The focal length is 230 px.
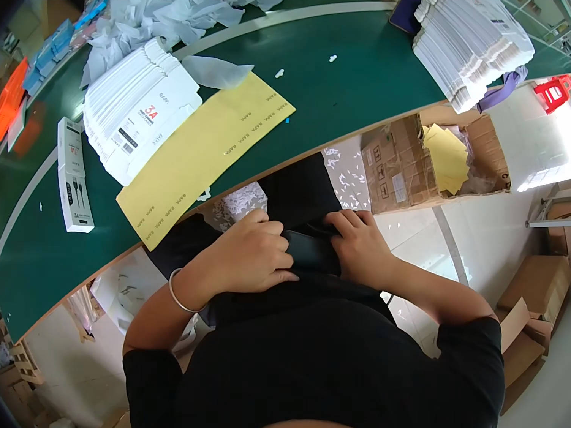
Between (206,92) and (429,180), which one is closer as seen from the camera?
(206,92)

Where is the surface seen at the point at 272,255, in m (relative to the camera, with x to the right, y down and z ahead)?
(-0.016, 0.051, 0.281)

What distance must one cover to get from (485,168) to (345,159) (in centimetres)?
67.7

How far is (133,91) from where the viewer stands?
0.913ft

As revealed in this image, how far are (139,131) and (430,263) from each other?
4.353 ft

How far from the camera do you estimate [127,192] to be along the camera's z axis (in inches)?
12.81

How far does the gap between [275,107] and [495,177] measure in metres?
0.873

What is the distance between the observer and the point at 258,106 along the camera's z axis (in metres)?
0.343

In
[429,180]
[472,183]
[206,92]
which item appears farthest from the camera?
[472,183]

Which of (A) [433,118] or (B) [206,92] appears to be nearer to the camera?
(B) [206,92]

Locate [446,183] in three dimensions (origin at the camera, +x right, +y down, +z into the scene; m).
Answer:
(0.656, -0.132, 0.785)

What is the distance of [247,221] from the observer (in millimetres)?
311

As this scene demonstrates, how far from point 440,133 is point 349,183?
1.642ft

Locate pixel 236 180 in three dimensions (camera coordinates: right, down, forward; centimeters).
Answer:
(-7.2, -4.9, 33.6)

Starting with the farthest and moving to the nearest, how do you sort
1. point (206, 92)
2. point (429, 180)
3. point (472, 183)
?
point (472, 183) → point (429, 180) → point (206, 92)

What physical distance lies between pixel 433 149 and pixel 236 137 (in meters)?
0.837

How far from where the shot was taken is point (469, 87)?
28.9cm

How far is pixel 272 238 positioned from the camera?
0.991 ft

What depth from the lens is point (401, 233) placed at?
1.088 m

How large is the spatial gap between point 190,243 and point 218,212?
1.558ft

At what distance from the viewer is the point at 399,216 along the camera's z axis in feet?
3.521

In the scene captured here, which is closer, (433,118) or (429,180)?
(429,180)

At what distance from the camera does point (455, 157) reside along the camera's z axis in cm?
73.1
